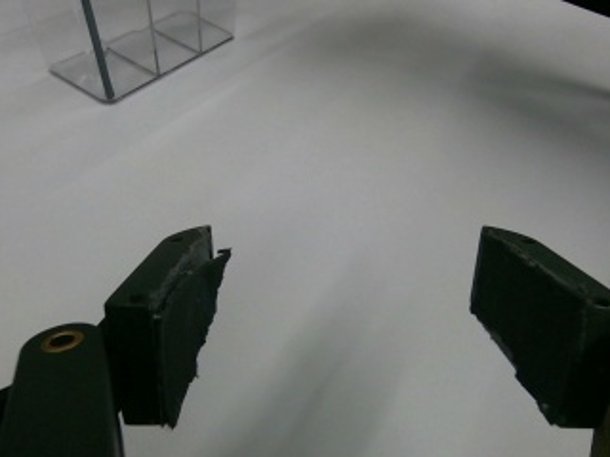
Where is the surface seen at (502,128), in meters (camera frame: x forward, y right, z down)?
(0.304, 0.147, -0.074)

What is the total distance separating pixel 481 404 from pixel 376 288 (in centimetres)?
6.7

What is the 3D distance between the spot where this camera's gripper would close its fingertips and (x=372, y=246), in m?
0.109

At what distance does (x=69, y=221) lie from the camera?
0.666 feet

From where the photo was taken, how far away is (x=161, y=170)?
0.763 ft

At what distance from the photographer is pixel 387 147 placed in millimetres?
273

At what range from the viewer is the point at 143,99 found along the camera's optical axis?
26.8 centimetres

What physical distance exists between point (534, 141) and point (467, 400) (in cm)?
21.1

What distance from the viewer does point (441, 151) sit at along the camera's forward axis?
0.912ft

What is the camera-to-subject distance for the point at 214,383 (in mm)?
165

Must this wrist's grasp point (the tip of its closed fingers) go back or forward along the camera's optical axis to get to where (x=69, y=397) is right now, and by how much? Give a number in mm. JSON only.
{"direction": "back", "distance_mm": 58}

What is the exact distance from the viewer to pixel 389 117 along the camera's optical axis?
0.964ft

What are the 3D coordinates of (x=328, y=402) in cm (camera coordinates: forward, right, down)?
(16.7, 1.0, 7.1)

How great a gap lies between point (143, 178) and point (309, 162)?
9.6 cm

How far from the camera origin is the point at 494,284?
0.306 ft

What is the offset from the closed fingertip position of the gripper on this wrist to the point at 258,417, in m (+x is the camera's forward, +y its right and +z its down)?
(0.046, -0.029, 0.066)

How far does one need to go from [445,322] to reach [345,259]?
0.186 feet

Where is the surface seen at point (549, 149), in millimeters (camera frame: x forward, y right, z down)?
(298, 178, -58)

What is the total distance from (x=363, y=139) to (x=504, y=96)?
0.146 meters

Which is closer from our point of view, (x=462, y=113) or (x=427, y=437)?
(x=427, y=437)

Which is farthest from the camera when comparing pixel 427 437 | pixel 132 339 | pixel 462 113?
pixel 462 113

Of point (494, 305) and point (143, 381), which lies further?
point (494, 305)

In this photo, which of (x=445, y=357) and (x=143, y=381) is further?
(x=445, y=357)

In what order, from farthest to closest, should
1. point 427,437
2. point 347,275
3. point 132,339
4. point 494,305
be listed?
point 347,275 → point 427,437 → point 494,305 → point 132,339

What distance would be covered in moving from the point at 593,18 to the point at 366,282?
472mm

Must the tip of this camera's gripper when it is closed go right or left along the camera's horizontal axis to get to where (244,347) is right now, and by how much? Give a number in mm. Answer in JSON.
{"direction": "left", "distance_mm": 36}

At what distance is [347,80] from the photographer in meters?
0.315
